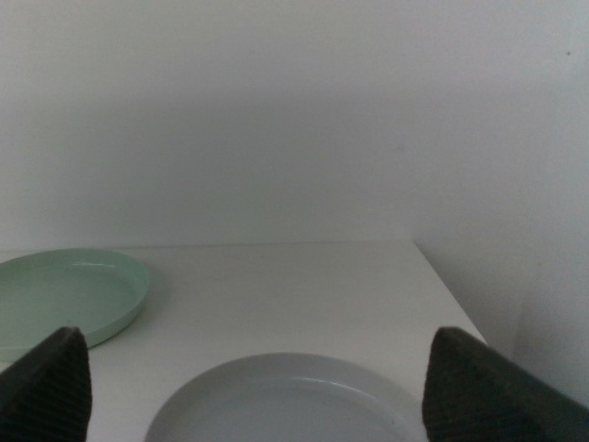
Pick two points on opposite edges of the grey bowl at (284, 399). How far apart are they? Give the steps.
Actual span: about 17.0 cm
Opposite edges: (171, 397), (414, 397)
Span in the image = 414 - 171 = 243 px
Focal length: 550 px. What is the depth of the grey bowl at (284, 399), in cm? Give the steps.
Depth = focal length * actual span / span in the image = 550 * 17.0 / 243 = 38.5 cm
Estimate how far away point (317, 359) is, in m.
0.42
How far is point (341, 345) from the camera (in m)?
0.46
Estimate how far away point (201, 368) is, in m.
0.44
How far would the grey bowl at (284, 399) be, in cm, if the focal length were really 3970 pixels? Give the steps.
Depth = focal length * actual span / span in the image = 3970 * 17.0 / 243 = 277.7 cm
